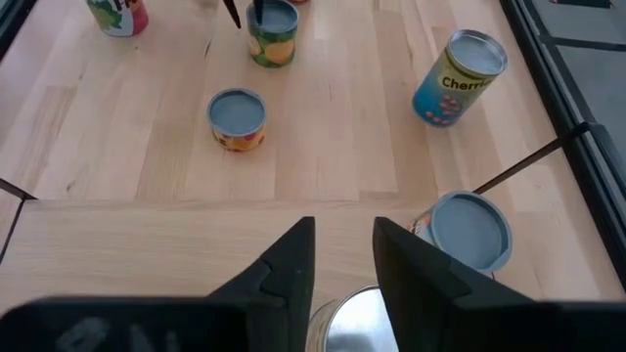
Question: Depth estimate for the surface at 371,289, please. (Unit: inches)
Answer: 6.6 inches.

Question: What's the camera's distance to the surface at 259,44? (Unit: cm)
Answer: 39.1 centimeters.

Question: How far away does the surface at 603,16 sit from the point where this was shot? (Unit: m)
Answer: 2.087 meters.

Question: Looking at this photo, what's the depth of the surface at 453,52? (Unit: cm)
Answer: 33.7 centimeters.

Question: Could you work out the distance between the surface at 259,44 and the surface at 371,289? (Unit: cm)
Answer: 32.9 centimeters.

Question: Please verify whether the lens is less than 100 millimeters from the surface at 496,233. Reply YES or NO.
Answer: NO.

